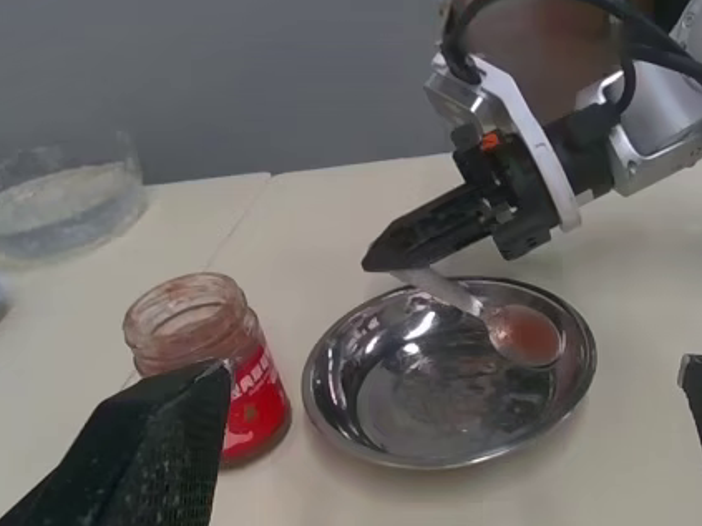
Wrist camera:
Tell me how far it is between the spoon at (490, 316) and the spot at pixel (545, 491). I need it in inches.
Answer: 4.2 in
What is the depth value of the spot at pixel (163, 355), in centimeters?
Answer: 26.8 cm or so.
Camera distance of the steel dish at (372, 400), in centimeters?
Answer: I'd say 31.9 cm.
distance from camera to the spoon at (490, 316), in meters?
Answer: About 0.338 m.
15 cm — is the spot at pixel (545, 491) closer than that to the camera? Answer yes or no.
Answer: No
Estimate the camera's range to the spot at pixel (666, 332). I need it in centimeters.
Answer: Somewhere near 32.2 cm.
